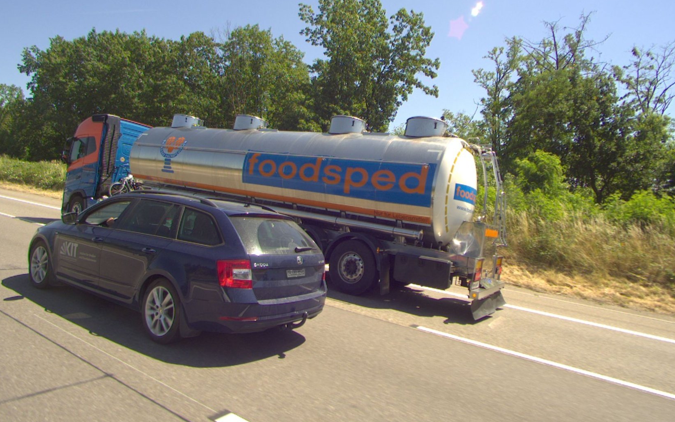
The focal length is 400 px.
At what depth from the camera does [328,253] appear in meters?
3.33

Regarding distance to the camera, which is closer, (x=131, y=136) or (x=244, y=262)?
(x=244, y=262)

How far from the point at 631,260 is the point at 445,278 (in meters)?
9.38

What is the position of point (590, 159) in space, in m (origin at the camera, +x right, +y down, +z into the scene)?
(15.58, -3.07, 24.41)

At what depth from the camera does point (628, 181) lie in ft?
73.9

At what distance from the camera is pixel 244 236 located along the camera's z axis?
3763 mm

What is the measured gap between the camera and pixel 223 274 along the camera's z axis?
3.55 m

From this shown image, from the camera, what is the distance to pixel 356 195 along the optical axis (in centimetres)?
810

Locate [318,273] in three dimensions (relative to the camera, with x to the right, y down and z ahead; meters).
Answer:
(-0.15, 0.48, 3.23)

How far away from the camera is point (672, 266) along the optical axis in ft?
39.4

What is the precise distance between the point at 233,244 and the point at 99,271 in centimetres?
205

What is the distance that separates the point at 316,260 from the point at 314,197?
5.55 m

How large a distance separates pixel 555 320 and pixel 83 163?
14447 millimetres

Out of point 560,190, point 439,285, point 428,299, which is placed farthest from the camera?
point 560,190

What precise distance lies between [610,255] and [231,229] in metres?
13.4

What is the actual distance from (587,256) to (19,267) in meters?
14.9

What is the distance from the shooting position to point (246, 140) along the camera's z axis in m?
10.2

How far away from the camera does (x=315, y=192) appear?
28.6 ft

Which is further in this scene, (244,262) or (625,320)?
(625,320)

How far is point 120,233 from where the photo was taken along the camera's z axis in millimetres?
4483

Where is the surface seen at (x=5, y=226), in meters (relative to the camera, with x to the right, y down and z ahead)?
(-9.20, 0.41, 11.51)

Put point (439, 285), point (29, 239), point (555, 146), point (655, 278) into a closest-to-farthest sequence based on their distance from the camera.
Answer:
point (439, 285)
point (29, 239)
point (655, 278)
point (555, 146)

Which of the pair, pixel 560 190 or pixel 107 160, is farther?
pixel 560 190
